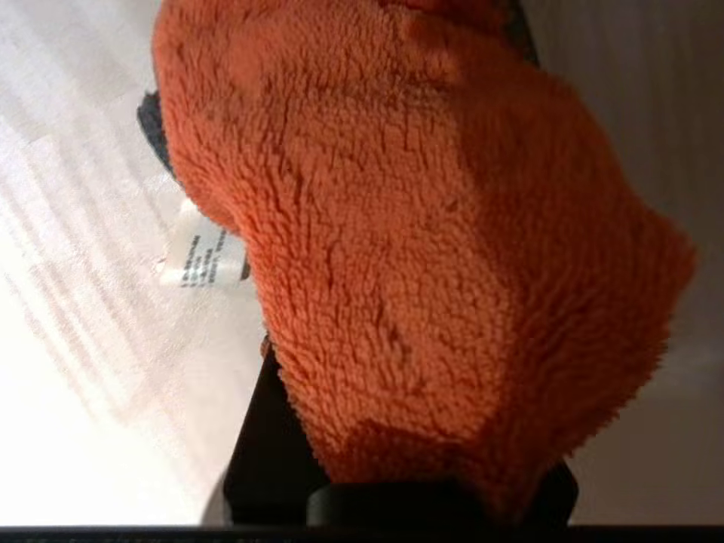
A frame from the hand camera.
**Question:** distance from camera to the spot at <207, 256>? (Unit: inches) Just the number.
**Answer:** 5.2

**Question:** Is it the case that the spot at <685, 328> is closer to the camera than the spot at <46, 478>?
**Answer:** Yes.

**Question:** What is the range offset of the spot at <49, 291> behind the spot at <614, 75>? (Unit: inches) Just the number.
**Answer:** 0.9

**Question:** The spot at <49, 291> to the spot at <46, 478>, how far? (Unit: inches) Just the number.
**Answer:** 3.1

**Question:** At what distance from the camera does the spot at <210, 319> appear? (Unit: inches) Just the number.
**Answer:** 5.8

